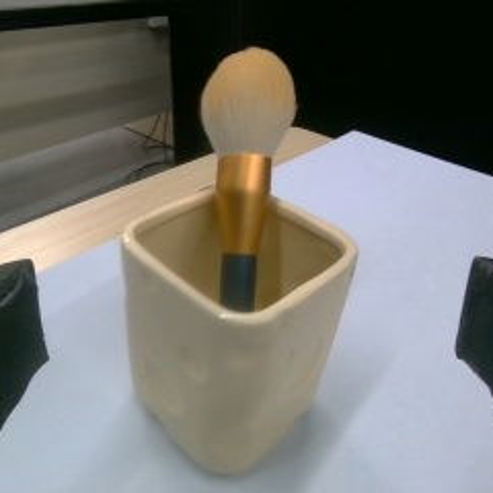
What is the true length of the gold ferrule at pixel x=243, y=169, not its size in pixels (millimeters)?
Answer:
45 millimeters
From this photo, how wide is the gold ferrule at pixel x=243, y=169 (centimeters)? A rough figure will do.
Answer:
2 centimeters
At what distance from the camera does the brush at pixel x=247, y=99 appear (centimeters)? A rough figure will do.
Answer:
19 centimeters
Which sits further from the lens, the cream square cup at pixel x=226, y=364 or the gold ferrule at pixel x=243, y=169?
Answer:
The gold ferrule
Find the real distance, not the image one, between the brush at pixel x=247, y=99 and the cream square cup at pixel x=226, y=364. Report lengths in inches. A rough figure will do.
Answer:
4 inches
